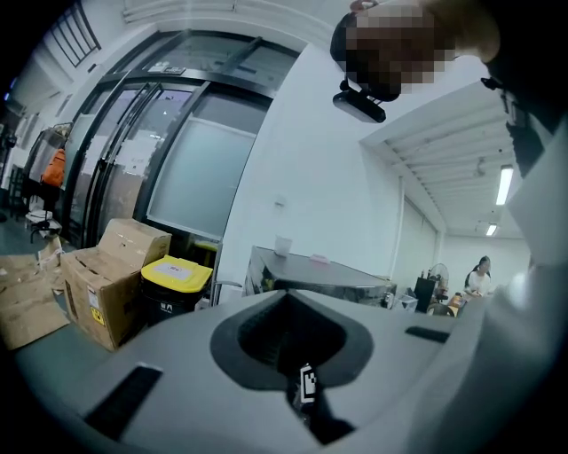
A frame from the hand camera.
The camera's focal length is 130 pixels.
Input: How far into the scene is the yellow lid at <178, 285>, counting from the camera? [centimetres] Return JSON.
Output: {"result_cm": 54.5}
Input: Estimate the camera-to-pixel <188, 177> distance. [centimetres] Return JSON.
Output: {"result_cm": 108.5}
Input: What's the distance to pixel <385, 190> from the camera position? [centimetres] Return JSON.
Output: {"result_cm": 159.7}
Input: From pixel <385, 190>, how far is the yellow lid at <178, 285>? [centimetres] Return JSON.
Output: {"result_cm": 233.8}
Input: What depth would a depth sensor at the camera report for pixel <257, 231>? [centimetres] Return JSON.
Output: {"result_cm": 102.8}
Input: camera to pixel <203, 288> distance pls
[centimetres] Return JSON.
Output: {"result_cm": 65.9}
